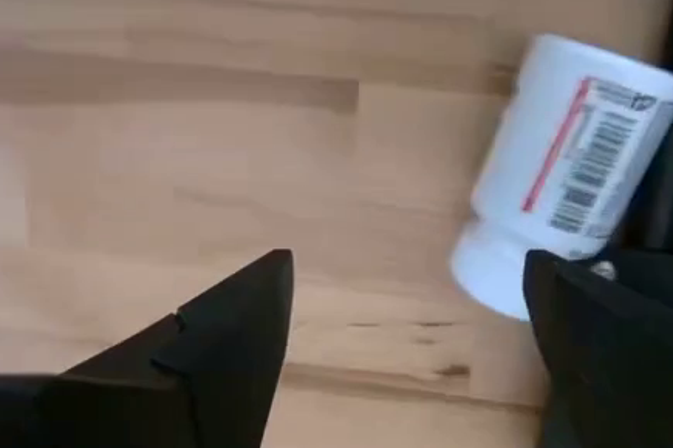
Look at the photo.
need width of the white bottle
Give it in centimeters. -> roughly 4.7 centimetres
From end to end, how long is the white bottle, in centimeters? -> roughly 9.2 centimetres
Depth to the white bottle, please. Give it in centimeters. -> roughly 14.8 centimetres
